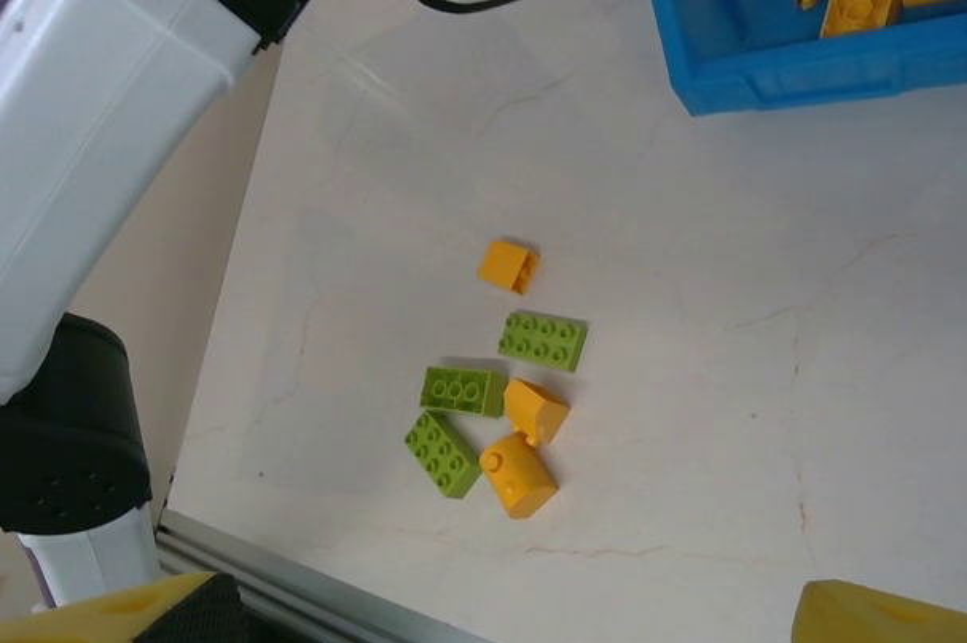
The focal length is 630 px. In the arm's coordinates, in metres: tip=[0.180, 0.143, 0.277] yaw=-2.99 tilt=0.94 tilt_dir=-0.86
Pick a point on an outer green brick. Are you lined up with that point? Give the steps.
Outer green brick: at (465, 390)
Going straight down, the gripper lands at: (837, 580)
Error right in the image ≈ -0.220 m
Error up in the image ≈ 0.127 m
Image right, in the arm's axes = (cos(yaw), sin(yaw)) = (cos(-2.99), sin(-2.99)) = (-0.989, -0.151)
Image up, in the arm's axes = (-sin(yaw), cos(yaw)) = (0.151, -0.989)
Move = error right · image right + error up · image up = -0.220 · (-0.989, -0.151) + 0.127 · (0.151, -0.989) = (0.237, -0.092) m
Target = tip + move = (0.180, 0.143) + (0.237, -0.092) = (0.417, 0.051) m
Distance to move = √(0.237² + (-0.092)²) = 0.254 m
Lined up (within 0.02 m)? 0.254 ≥ 0.02, so no
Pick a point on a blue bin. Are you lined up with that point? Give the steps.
Blue bin: at (741, 62)
Going straight down, the gripper lands at: (837, 580)
Error right in the image ≈ -0.001 m
Error up in the image ≈ 0.263 m
Image right, in the arm's axes = (cos(yaw), sin(yaw)) = (cos(-2.99), sin(-2.99)) = (-0.989, -0.151)
Image up, in the arm's axes = (-sin(yaw), cos(yaw)) = (0.151, -0.989)
Move = error right · image right + error up · image up = -0.001 · (-0.989, -0.151) + 0.263 · (0.151, -0.989) = (0.041, -0.260) m
Target = tip + move = (0.180, 0.143) + (0.041, -0.260) = (0.221, -0.117) m
Distance to move = √(0.041² + (-0.260)²) = 0.263 m
Lined up (within 0.02 m)? 0.263 ≥ 0.02, so no
